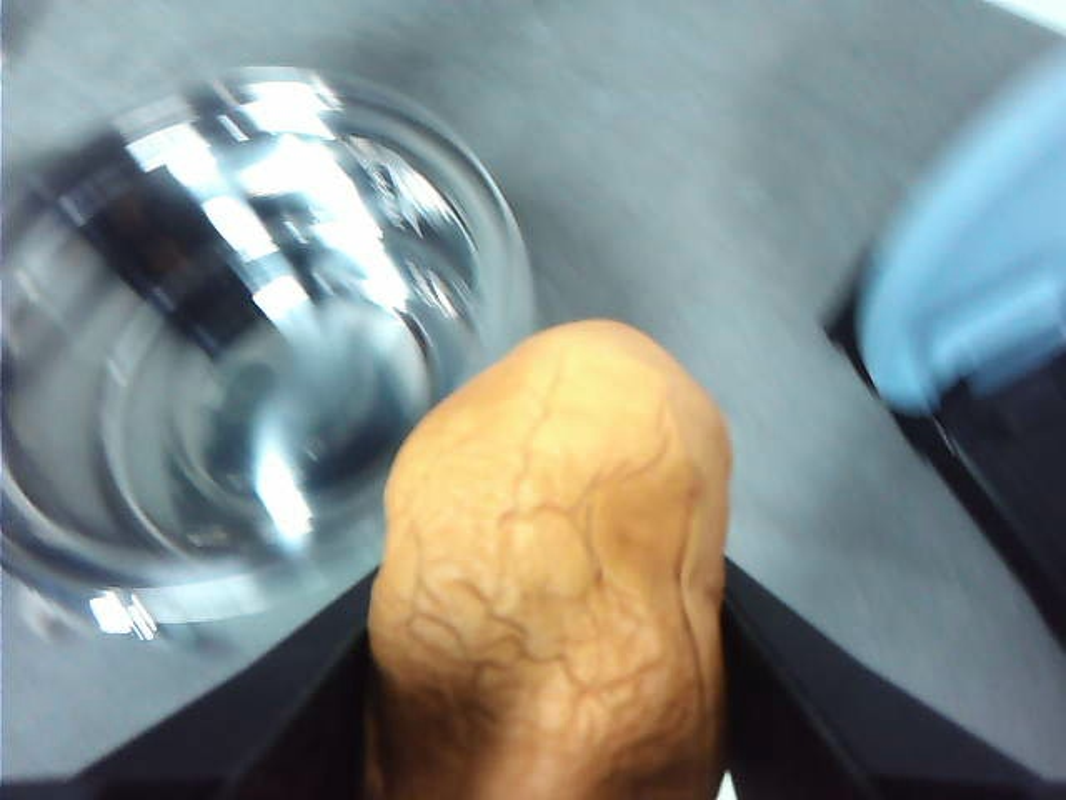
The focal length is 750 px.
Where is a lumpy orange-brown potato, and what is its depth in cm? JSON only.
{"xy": [558, 567], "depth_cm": 8.7}
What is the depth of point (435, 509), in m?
0.09
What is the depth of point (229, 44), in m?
0.54
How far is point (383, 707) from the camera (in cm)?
9.0
